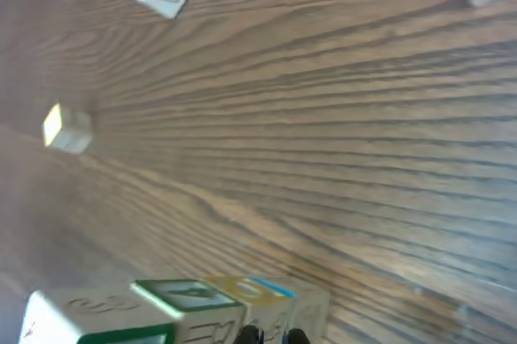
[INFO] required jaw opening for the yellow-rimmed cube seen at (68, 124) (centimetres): 4
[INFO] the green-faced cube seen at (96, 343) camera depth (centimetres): 9
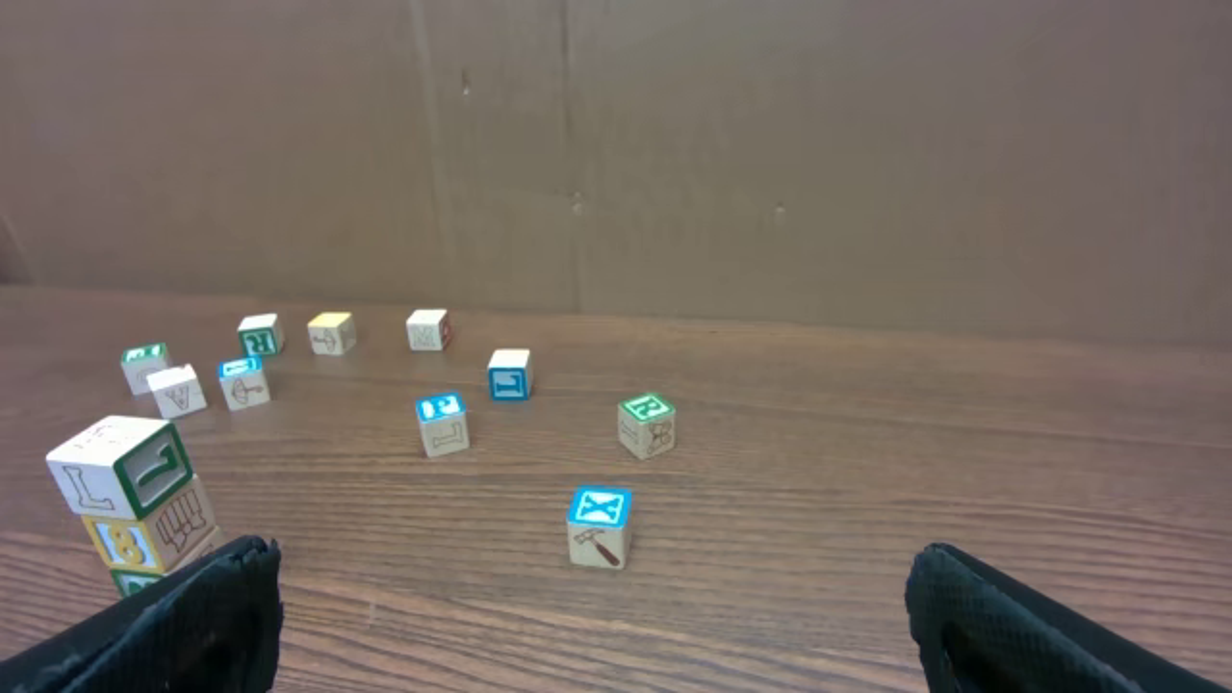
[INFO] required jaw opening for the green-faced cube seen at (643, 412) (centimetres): 4
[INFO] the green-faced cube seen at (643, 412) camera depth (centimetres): 42
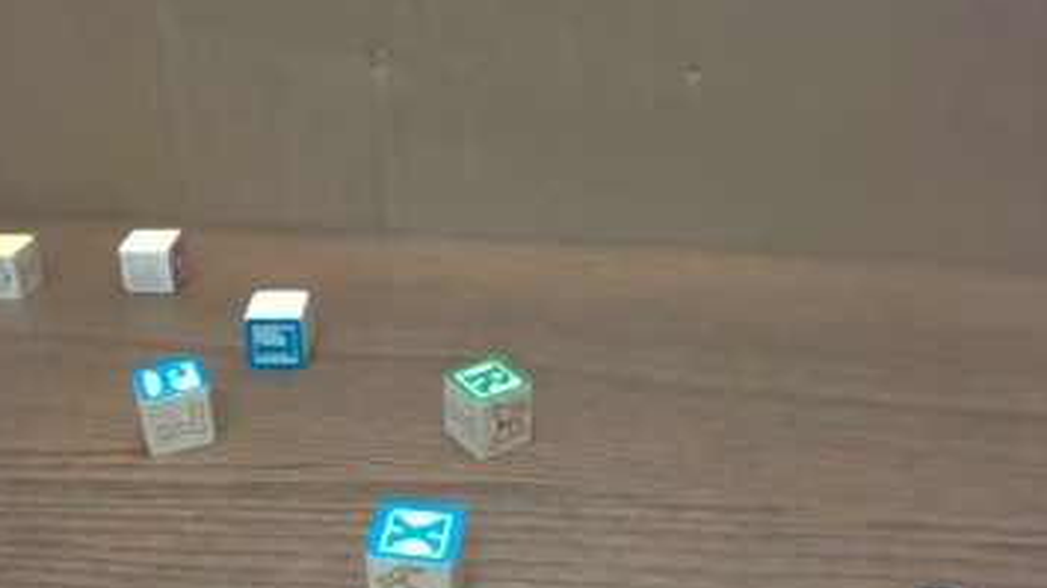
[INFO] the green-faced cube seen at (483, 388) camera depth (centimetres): 42
